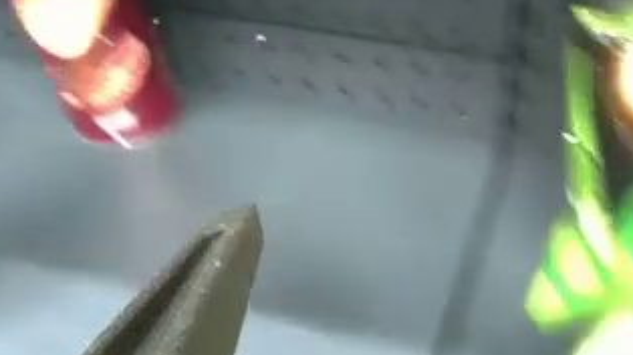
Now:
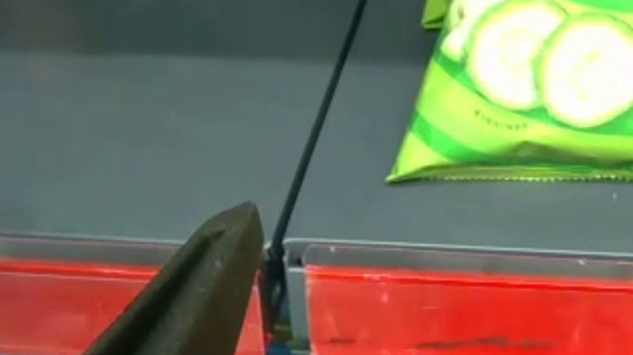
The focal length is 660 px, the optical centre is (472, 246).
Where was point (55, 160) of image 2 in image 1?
out of view
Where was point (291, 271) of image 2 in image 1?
out of view
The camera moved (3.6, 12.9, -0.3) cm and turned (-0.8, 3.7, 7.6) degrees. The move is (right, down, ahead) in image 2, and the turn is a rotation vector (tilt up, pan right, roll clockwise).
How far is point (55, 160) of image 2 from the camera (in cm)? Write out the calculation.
Same point in image 1: out of view, so can't triangulate
Estimated depth ~ 25.8 cm
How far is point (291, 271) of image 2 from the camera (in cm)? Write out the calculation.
Same point in image 1: out of view, so can't triangulate
Estimated depth ~ 22.1 cm
